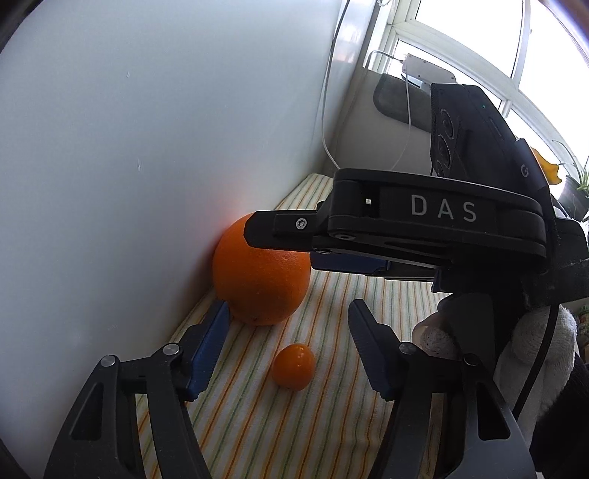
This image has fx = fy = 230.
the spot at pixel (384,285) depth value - 0.200 metres
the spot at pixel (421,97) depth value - 0.327 metres
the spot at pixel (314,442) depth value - 0.092 metres
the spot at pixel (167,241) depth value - 0.092 metres
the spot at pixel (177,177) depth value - 0.081 metres
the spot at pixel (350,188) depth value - 0.069 metres
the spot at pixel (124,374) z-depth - 0.059 metres
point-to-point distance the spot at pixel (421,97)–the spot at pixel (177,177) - 0.448 metres
